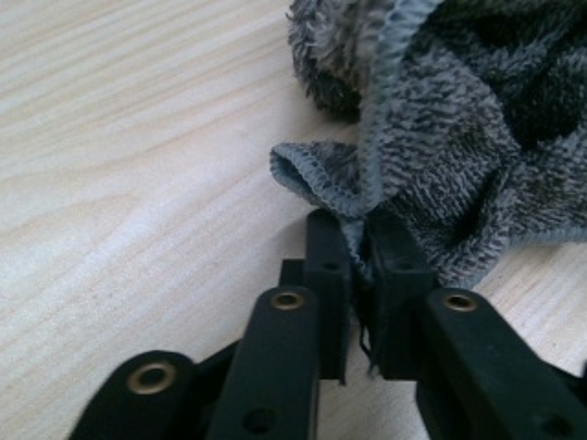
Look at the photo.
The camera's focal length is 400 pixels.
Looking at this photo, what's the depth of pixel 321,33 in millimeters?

96 millimetres from the camera.

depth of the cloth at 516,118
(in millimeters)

98 millimetres or so.

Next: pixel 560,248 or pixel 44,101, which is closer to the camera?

That would be pixel 560,248.

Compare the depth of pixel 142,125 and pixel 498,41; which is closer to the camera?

pixel 498,41

